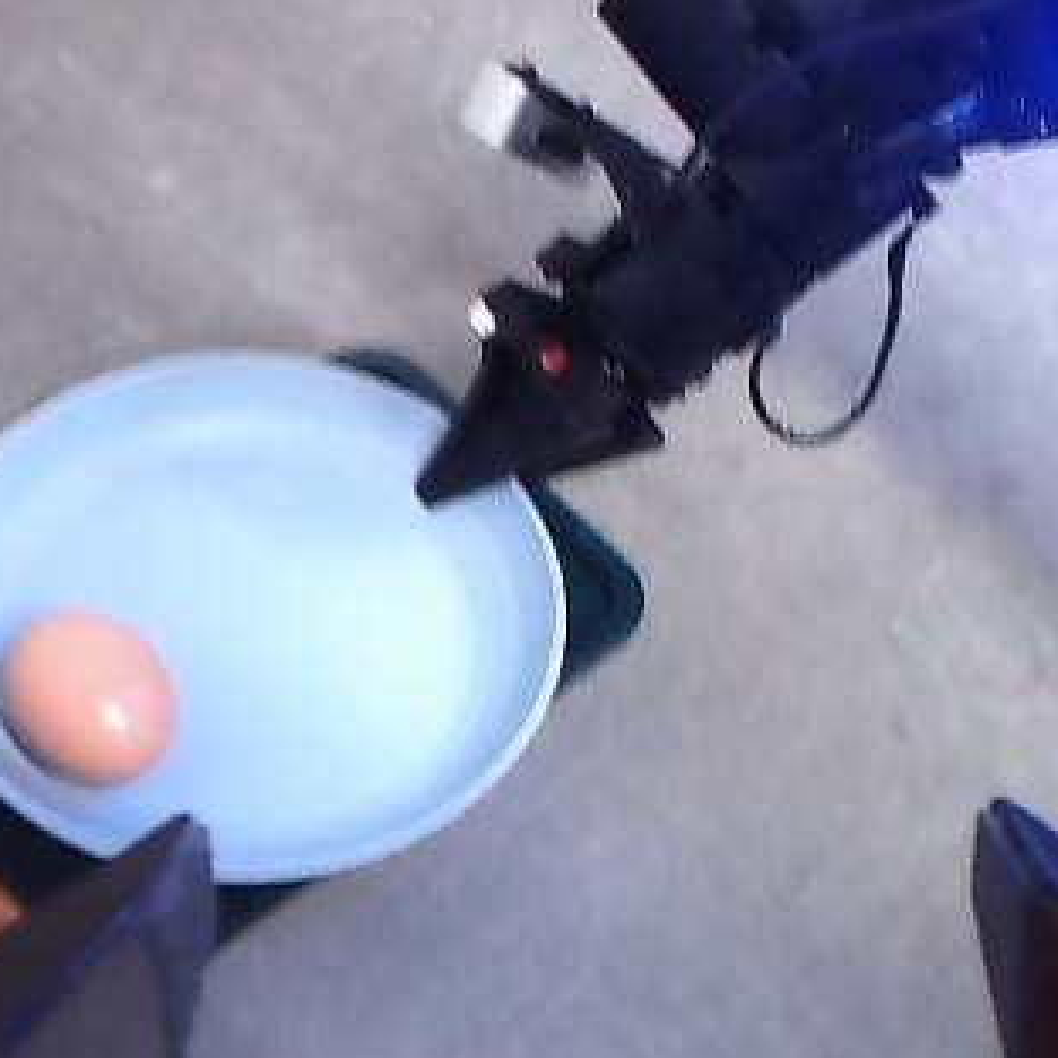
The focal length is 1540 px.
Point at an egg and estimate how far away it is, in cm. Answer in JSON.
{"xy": [86, 690], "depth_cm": 45.2}
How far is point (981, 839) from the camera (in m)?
0.124
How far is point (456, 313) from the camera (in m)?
0.668
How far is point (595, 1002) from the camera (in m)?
0.477
